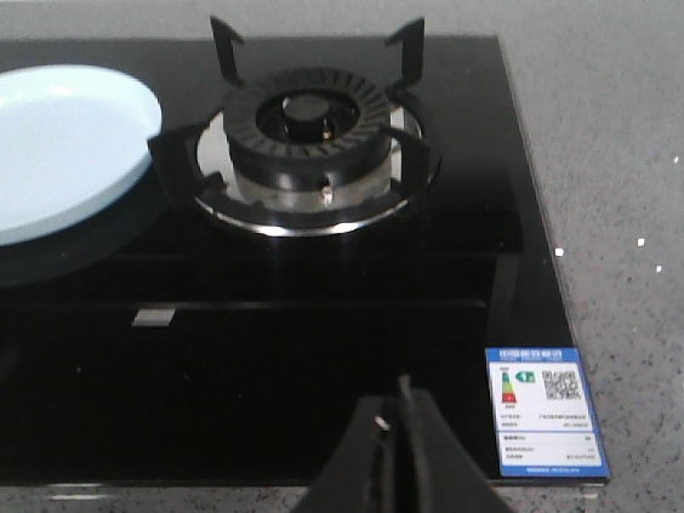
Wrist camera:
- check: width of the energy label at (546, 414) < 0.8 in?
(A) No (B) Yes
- (A)
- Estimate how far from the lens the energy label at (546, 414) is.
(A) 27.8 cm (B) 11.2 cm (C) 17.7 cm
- (A)
